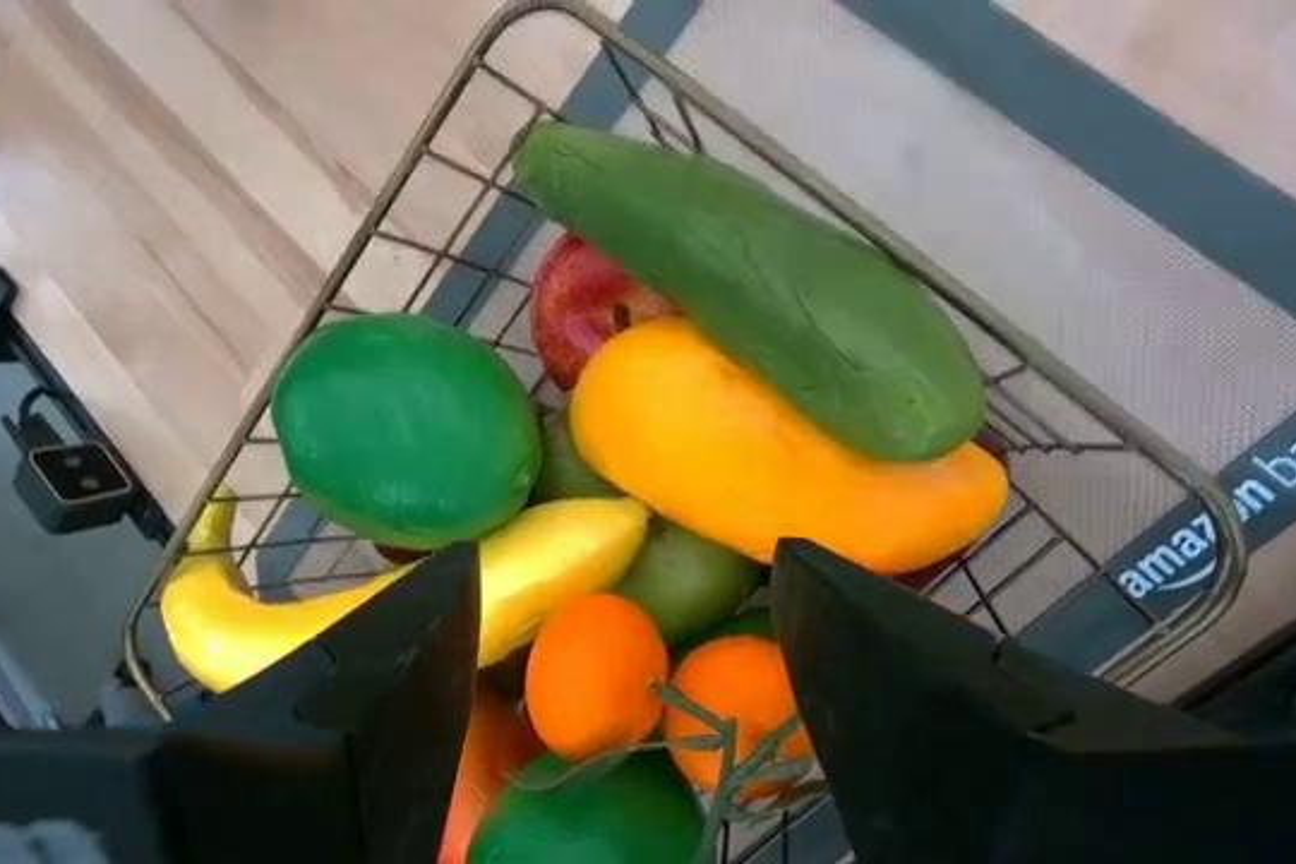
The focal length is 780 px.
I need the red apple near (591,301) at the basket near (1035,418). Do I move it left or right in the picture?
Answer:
Right.
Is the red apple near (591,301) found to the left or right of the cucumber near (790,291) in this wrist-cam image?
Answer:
Left.
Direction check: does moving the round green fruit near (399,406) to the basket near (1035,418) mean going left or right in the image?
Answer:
Right.
